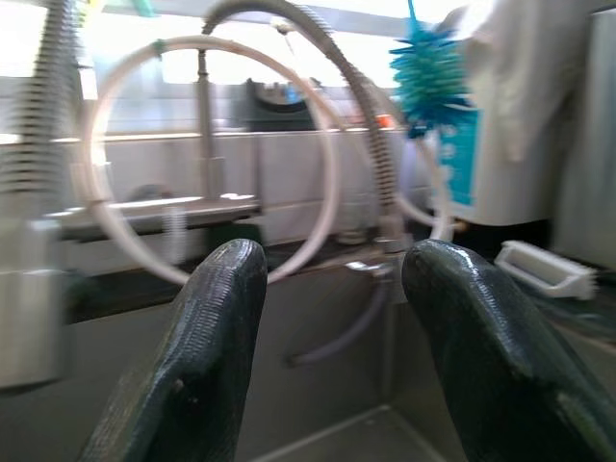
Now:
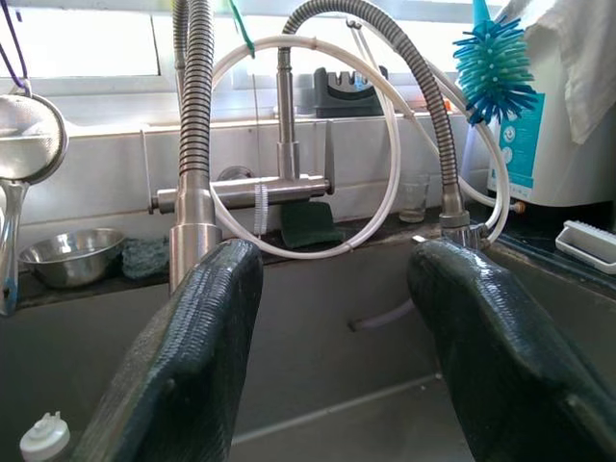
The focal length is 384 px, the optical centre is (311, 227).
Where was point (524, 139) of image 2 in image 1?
[462, 155]
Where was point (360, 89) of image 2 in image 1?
[292, 102]
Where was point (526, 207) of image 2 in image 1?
[467, 226]
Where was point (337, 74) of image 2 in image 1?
[266, 85]
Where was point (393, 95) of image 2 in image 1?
[325, 108]
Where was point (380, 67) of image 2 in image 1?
[311, 79]
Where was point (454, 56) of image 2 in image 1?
[391, 66]
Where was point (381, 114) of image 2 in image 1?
[315, 128]
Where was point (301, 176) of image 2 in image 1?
[226, 196]
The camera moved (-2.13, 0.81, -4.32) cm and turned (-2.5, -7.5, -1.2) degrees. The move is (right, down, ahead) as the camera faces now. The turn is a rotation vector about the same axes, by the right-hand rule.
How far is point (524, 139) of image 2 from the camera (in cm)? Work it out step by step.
Same point in image 1: (462, 155)
Lens distortion: small
With the camera's turn undone = (462, 155) rotated by (2.5, 7.5, 1.2) degrees = (527, 136)
Parallax in x = 527 - 524 = 3 px, too small to triangulate
Depth ≈ 44.1 cm
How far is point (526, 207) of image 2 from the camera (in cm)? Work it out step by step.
Same point in image 1: (467, 226)
Lens distortion: small
With the camera's turn undone = (467, 226) rotated by (2.5, 7.5, 1.2) degrees = (530, 213)
Parallax in y = 213 - 207 = 6 px, too small to triangulate
Depth ≈ 45.7 cm
